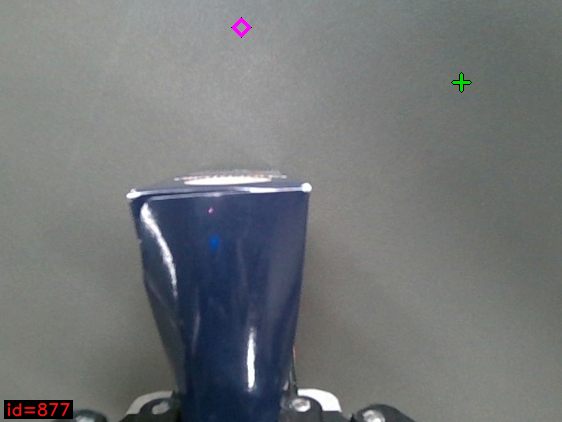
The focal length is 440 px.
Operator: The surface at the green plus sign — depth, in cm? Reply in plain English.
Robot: Looking through the camera, the surface at the green plus sign is about 24.1 cm away.
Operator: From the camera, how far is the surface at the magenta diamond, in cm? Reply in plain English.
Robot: The surface at the magenta diamond is at a depth of 22.8 cm.
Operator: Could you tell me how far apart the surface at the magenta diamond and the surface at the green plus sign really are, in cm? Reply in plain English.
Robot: Between the surface at the magenta diamond and the surface at the green plus sign, the distance is 12.2 cm.
